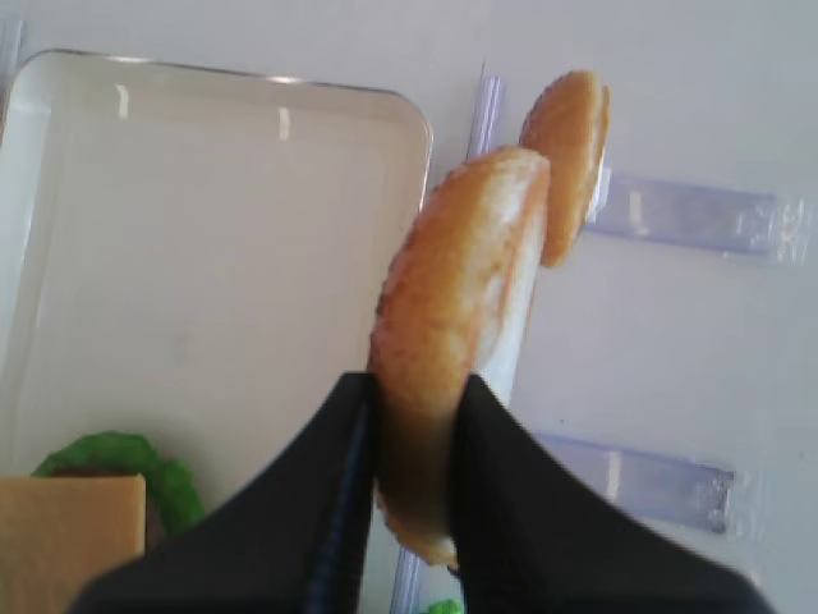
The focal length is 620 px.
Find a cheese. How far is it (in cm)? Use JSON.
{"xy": [69, 530], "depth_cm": 32.1}
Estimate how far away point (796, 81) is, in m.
0.332
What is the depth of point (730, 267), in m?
0.334
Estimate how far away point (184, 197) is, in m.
0.374
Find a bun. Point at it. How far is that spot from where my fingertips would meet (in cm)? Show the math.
Where the fingertips would meet: pixel (410, 415), depth ≈ 12.2 cm
Bun: pixel (455, 297), depth ≈ 10.8 cm
Ahead = object depth - fingertip depth = 10.8 - 12.2 = -1.4 cm
Right of the fingertips ≈ 0.8 cm
Down from the fingertips ≈ -2.3 cm
Straight-line distance = √(ahead² + right² + down²) = √((-1.4)² + 0.8² + (-2.3)²) = 2.8 cm
